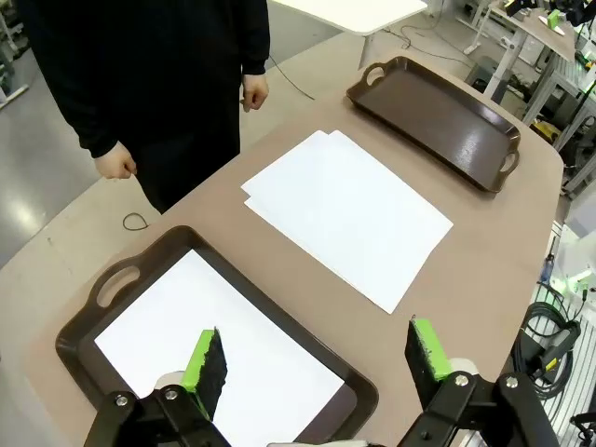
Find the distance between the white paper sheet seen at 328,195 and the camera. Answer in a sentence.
The white paper sheet seen at 328,195 sits about 0.580 metres away.
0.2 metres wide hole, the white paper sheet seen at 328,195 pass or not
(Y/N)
N
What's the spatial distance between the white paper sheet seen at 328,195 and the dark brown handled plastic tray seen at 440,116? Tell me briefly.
About 0.375 metres.
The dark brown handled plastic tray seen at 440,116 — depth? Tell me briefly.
0.717 metres from the camera.
